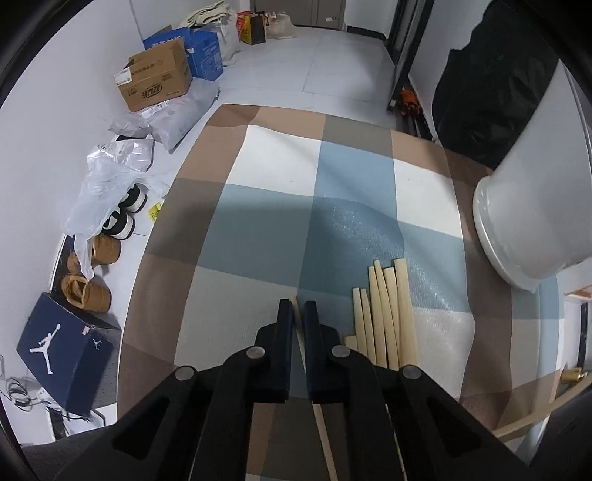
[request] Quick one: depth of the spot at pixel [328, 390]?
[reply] Estimated at 6.3 cm.
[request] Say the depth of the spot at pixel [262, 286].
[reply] About 12.9 cm.
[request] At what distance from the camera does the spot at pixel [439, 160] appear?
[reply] The depth is 17.4 cm.
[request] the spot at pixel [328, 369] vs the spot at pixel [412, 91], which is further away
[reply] The spot at pixel [412, 91], it's more distant.
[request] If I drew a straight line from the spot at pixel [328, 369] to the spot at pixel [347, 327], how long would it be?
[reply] 5.6 cm
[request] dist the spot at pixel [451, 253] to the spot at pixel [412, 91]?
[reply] ~108.2 cm
